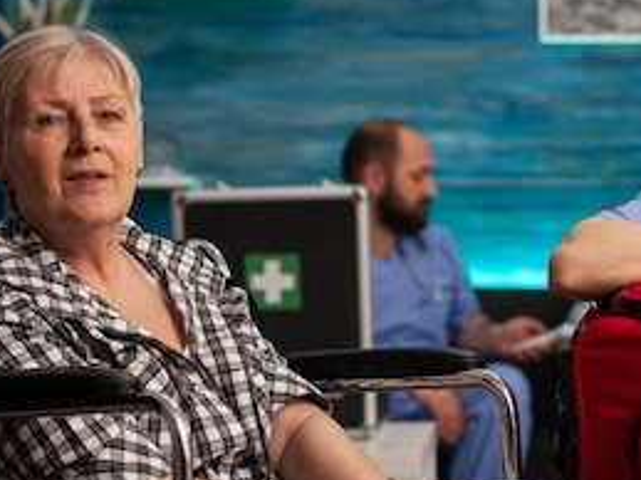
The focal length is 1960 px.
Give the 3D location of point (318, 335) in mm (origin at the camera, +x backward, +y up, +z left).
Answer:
(-3756, -182, 5)

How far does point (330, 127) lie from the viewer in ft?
17.9

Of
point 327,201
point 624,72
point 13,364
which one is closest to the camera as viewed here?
point 13,364

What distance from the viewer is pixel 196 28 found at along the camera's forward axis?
18.0 ft

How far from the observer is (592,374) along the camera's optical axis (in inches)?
80.1

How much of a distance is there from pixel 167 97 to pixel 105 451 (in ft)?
11.9

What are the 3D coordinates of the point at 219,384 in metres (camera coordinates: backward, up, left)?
(-2.21, -0.16, 0.11)

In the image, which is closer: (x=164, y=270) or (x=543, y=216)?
(x=164, y=270)

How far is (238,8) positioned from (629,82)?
1.10 meters

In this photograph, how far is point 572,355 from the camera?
2.06m

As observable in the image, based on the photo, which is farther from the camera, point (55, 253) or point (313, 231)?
point (313, 231)

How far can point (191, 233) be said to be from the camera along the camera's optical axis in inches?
150

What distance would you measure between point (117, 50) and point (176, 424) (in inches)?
24.7

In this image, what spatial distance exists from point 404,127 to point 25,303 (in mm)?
2890

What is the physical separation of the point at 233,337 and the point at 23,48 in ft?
1.32

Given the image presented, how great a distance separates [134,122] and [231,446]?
14.9 inches

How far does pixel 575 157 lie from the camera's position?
5.44 m

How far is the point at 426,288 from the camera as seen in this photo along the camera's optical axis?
4687mm

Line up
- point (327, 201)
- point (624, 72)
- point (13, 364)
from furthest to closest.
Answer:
point (624, 72)
point (327, 201)
point (13, 364)

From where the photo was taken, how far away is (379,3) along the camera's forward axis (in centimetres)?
546

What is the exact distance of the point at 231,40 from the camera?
5486 mm

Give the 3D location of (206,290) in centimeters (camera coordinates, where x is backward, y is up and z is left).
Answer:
(-230, -6, 13)
